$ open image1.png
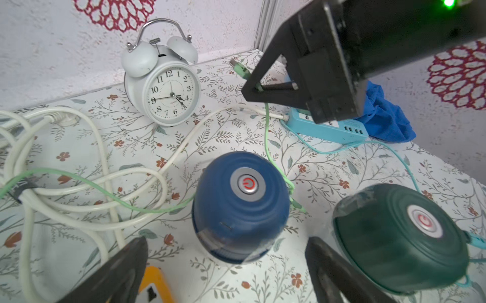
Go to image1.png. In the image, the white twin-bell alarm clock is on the left.
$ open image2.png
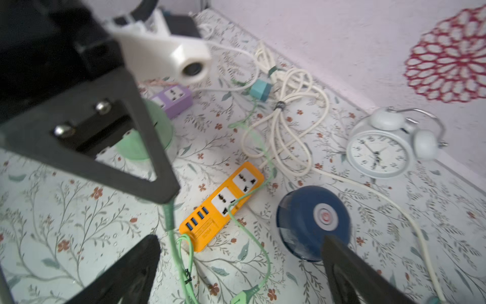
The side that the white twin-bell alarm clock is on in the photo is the right.
